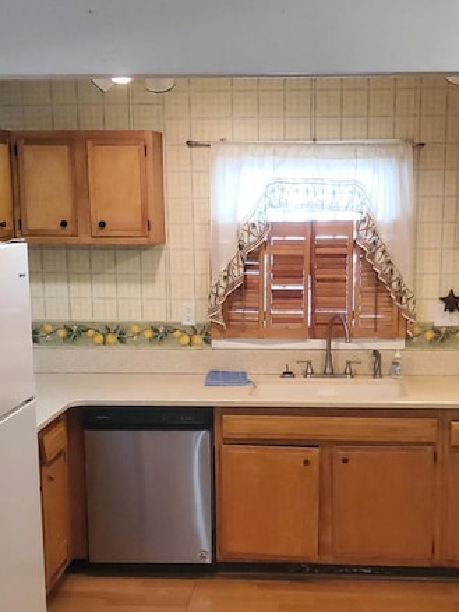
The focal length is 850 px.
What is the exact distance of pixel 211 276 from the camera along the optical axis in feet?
14.7

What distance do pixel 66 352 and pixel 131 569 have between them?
3.99ft

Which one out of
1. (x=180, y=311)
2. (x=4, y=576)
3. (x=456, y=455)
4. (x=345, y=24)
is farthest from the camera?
(x=180, y=311)

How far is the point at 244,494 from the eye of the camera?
13.1ft

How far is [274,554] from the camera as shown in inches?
158

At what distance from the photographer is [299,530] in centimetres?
399

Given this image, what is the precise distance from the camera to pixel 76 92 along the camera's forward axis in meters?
4.46

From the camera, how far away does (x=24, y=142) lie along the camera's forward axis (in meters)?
4.23

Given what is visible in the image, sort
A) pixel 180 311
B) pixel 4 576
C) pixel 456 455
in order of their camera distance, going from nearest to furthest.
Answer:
pixel 4 576
pixel 456 455
pixel 180 311

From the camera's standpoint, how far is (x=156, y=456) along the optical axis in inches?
158

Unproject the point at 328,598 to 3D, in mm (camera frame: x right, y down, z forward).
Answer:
(453, 1345, 3808)

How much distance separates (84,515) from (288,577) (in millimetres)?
1032

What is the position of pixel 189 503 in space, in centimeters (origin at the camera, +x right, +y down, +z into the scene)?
(-19, 94, 402)

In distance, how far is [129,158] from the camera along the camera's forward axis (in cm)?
422

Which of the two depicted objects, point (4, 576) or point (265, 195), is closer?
point (4, 576)

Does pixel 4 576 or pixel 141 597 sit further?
pixel 141 597

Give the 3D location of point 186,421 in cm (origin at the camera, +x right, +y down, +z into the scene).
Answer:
(-20, 54, 397)

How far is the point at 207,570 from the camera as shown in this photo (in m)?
4.12

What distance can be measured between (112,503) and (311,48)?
2544 millimetres

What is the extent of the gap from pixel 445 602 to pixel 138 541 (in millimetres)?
1470

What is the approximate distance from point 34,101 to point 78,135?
0.44m

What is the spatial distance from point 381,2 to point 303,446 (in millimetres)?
2260
